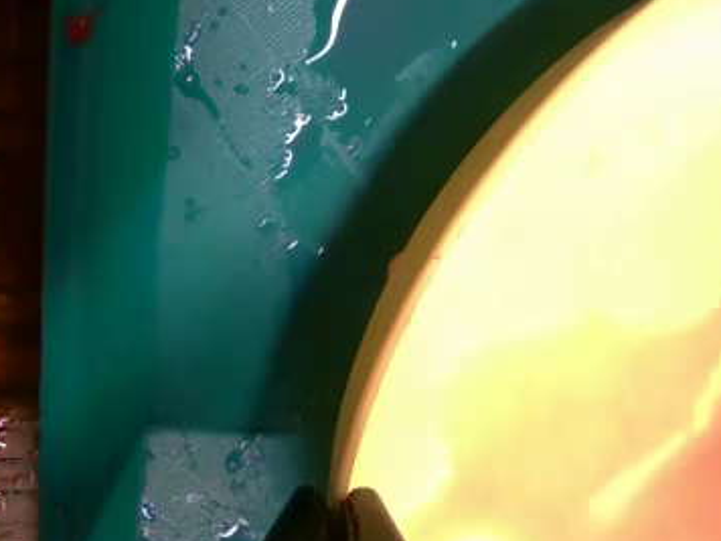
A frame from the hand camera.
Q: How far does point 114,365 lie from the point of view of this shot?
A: 0.093 metres
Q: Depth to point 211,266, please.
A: 0.094 metres
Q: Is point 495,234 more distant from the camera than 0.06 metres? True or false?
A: true
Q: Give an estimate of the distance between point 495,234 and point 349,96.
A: 0.032 metres
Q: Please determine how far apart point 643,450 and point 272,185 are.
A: 0.092 metres
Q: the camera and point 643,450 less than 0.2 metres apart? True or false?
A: true
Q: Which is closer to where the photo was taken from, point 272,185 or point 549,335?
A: point 272,185
